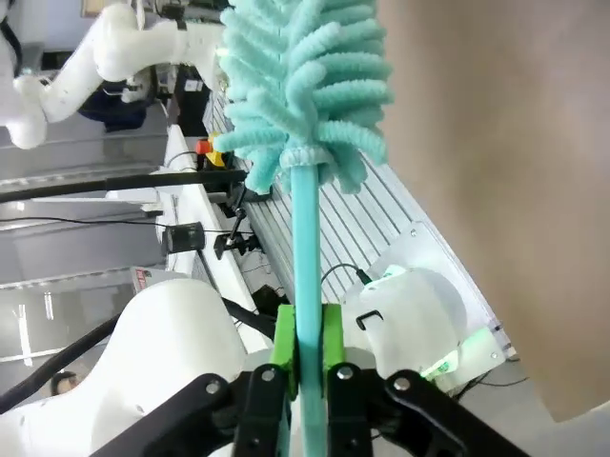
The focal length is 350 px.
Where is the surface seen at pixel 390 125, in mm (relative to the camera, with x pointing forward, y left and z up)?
(335, -88, 113)

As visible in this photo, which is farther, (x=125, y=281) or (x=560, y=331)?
(x=125, y=281)

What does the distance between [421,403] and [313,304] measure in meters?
0.05

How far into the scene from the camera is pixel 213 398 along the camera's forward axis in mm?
90

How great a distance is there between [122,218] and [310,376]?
3686 millimetres

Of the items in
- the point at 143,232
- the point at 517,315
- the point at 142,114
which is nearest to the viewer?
the point at 517,315

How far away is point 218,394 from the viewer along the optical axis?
0.301ft

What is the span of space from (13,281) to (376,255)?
11.101 feet

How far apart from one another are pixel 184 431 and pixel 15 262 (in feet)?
11.81

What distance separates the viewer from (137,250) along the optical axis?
10.763 ft

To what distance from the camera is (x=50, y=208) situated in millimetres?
2865

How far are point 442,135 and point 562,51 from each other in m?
0.14

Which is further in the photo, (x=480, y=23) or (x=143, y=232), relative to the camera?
(x=143, y=232)

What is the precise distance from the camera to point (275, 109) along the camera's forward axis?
0.10 metres

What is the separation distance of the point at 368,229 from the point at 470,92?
1.088 feet

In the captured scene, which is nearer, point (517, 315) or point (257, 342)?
point (517, 315)

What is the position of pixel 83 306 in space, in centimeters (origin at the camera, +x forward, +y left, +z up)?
(271.7, 205.5, -65.6)

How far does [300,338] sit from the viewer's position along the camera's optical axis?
0.12m

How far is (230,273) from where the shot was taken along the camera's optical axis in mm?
822

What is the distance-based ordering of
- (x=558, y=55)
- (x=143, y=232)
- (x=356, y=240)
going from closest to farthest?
(x=558, y=55) → (x=356, y=240) → (x=143, y=232)

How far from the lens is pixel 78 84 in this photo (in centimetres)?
67.3

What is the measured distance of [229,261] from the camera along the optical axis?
82.4cm

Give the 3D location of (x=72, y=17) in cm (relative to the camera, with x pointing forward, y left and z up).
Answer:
(381.0, 368.7, 347.2)
